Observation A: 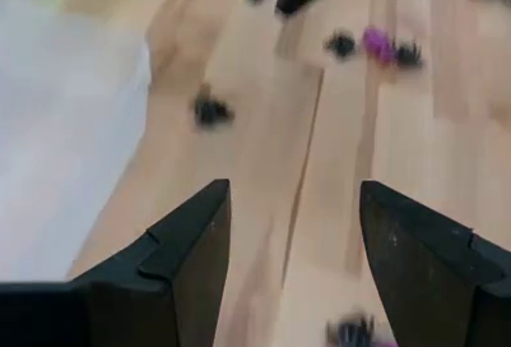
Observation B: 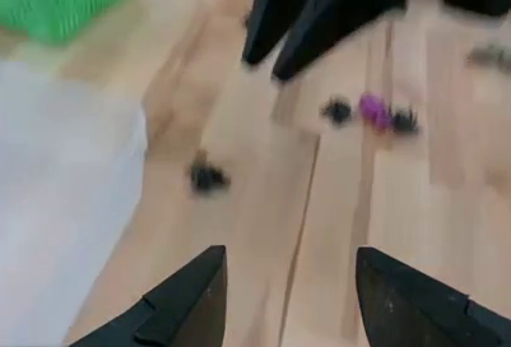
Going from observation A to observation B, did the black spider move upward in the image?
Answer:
No
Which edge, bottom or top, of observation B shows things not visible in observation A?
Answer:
Top
